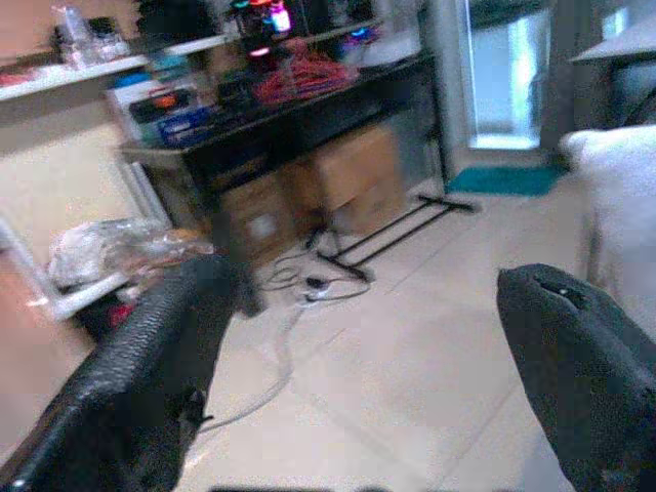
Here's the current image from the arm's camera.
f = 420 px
Measured in 3D, the distance from point x=116, y=264 to point x=178, y=457 is 150.9 cm.
Point x=116, y=264 is at a depth of 140.2 cm.
As far as I can tell, point x=136, y=274 is 136.7 cm from the camera.
The camera sees point x=528, y=353 at a depth of 8.9 cm.
In camera coordinates, point x=178, y=457 has a depth of 7.1 cm.
